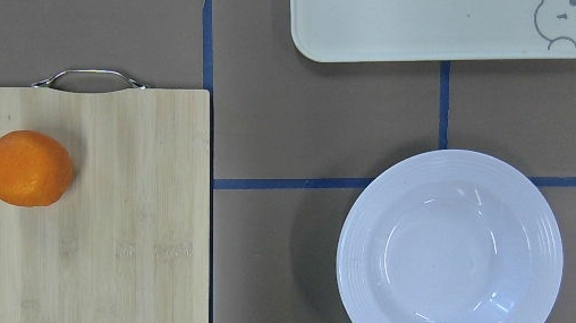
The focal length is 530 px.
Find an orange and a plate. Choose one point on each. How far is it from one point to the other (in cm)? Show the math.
Orange: pixel (28, 167), depth ~ 45.9 cm
Plate: pixel (451, 252), depth ~ 53.9 cm
Offset in the image plane ~ 41.2 cm
Depth offset = 53.9 - 45.9 = 8.0 cm
Distance = sqrt(offset in the image plane**2 + depth offset**2) = sqrt(41.2**2 + 8.0**2) = 42.0 cm
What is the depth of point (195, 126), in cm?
52.5
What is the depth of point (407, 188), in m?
0.515
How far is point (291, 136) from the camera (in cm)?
53.7
